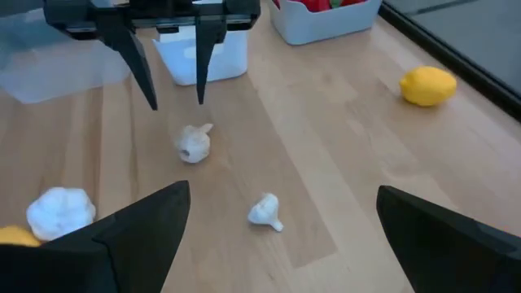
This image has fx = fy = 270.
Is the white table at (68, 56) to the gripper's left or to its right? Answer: can't see any white table
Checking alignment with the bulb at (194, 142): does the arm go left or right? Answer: left
